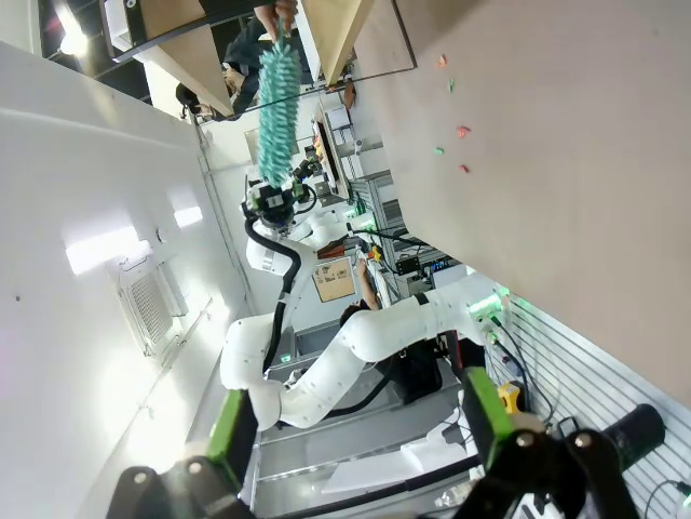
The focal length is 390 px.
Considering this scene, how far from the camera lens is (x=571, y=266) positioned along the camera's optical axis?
37.6 cm

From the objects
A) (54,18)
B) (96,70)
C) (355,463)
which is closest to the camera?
(355,463)

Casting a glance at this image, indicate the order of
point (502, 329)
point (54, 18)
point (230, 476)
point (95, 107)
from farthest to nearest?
point (54, 18) → point (95, 107) → point (502, 329) → point (230, 476)

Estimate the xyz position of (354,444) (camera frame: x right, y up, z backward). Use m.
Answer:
(0.103, -1.913, -3.865)

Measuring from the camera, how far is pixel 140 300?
9.018ft

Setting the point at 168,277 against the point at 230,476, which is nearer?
the point at 230,476

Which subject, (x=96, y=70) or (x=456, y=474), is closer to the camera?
(x=456, y=474)

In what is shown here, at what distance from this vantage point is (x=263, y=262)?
3.007 ft

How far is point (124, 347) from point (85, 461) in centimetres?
94.1

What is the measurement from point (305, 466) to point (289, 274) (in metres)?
3.467

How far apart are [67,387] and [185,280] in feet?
7.515

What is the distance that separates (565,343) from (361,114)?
14.909 ft

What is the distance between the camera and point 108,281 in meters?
2.375

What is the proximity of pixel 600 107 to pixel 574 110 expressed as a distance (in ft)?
0.117

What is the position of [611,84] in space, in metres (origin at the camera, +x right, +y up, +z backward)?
(0.210, 0.143, -0.231)

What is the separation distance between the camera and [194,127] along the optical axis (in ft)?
18.668

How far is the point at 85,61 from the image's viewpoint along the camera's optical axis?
143.34 inches

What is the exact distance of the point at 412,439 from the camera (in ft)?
12.249

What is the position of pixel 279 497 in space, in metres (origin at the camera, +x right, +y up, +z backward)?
(-0.649, -2.273, -3.311)

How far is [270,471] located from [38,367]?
9.505 feet

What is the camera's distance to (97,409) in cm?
182.9

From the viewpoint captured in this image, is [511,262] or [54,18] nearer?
[511,262]

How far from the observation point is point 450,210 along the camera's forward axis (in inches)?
27.71
